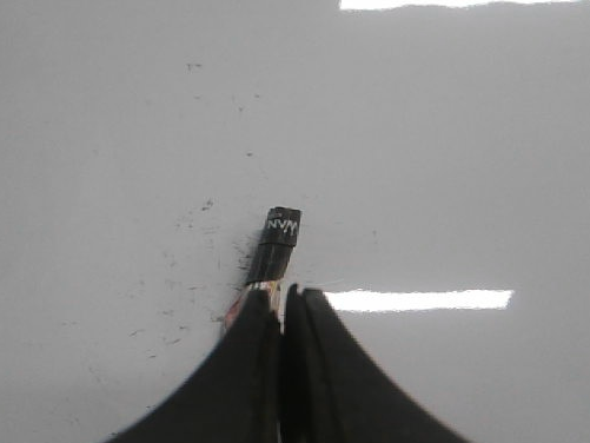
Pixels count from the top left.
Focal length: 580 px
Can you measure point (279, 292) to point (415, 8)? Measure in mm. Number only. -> 205
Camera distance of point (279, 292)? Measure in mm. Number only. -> 331
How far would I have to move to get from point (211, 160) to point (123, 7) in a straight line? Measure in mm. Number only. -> 119
